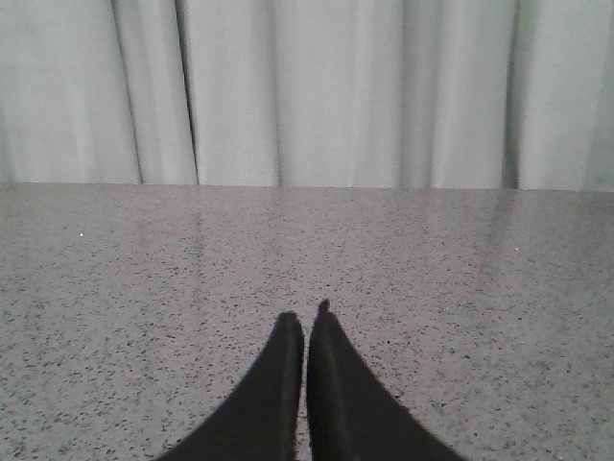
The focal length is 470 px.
The camera is separated from the spot at pixel [277, 414] by 7 cm.
The camera is separated from the spot at pixel [535, 142] by 61 cm.
The camera is separated from the spot at pixel [486, 295] by 35 cm.
